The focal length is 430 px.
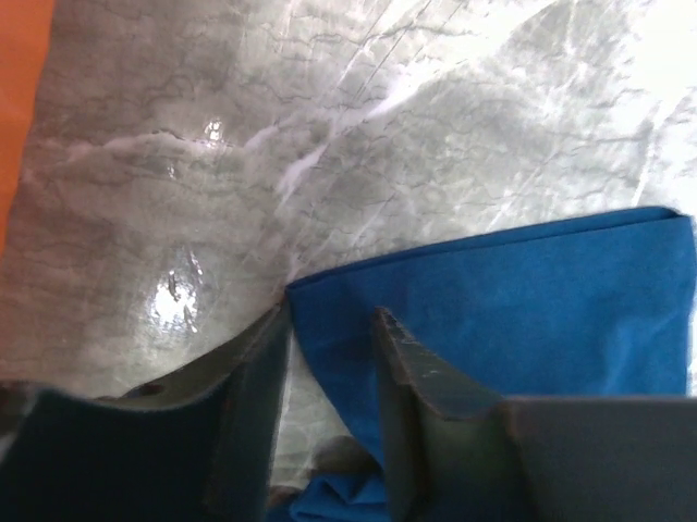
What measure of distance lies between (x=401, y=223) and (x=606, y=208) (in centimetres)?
8.3

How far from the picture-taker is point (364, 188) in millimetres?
146

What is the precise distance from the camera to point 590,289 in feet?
0.550

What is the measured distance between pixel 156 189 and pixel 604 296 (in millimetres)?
171

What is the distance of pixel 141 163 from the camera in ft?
0.431

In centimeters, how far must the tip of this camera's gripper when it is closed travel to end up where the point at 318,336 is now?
1.2

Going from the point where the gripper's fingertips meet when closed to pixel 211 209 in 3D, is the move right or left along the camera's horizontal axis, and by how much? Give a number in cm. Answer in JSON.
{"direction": "left", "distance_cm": 3.8}

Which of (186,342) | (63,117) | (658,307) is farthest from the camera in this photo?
(658,307)

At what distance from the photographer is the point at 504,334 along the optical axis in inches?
6.58

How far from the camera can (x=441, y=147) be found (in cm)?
14.7

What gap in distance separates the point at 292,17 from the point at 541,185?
0.342ft

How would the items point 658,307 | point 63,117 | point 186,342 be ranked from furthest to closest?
point 658,307, point 186,342, point 63,117

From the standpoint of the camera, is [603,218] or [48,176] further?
[603,218]

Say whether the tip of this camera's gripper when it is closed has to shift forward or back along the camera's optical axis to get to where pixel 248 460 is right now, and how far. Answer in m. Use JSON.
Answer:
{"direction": "back", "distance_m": 0.059}

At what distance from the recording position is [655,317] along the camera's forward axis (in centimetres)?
17.6

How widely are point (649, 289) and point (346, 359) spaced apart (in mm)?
127

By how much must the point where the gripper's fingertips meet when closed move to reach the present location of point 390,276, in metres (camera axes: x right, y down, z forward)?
(0.022, -0.013, 0.006)

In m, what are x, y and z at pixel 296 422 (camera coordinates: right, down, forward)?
(-0.020, 0.062, 0.167)

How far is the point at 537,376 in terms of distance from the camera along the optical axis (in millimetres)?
173

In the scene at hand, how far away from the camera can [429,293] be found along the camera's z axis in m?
0.159

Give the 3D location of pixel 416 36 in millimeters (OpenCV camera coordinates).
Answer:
(22, -73, 135)

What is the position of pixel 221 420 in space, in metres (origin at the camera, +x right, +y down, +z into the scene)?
(-0.021, 0.027, 0.072)

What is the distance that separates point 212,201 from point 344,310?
0.059 metres

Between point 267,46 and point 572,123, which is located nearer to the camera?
point 267,46

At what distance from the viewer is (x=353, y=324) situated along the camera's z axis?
15.7 cm

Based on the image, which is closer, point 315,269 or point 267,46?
point 267,46

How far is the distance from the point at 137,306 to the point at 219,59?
0.084 meters
